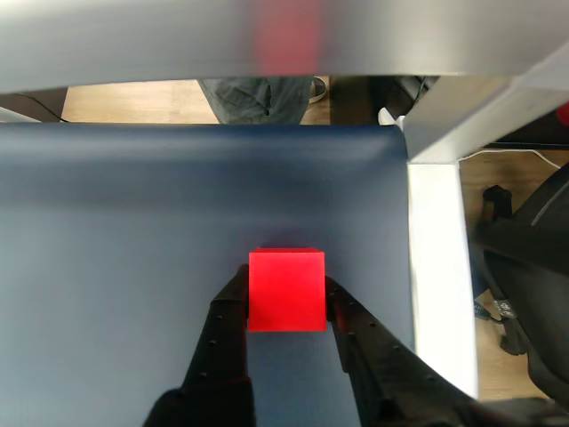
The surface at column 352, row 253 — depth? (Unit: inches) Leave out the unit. 7.5
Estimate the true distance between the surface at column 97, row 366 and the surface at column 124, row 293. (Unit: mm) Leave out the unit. 44
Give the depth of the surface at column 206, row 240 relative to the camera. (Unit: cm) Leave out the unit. 19.4
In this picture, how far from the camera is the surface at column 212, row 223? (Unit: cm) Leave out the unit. 19.6
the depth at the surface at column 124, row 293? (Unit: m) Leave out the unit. 0.189
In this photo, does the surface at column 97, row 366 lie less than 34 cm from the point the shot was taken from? Yes.
